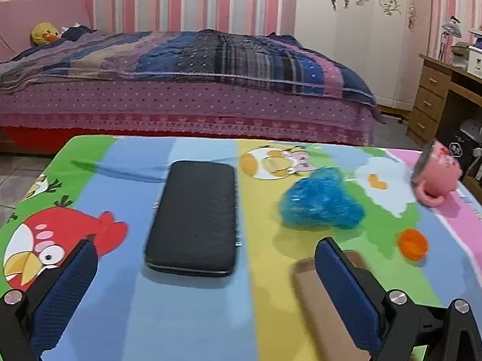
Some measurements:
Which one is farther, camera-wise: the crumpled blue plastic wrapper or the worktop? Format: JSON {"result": "crumpled blue plastic wrapper"}
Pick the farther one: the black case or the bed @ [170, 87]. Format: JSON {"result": "bed"}
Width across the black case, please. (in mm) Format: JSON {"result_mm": 79}
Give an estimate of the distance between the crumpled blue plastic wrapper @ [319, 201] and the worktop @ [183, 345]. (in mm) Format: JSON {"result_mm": 174}
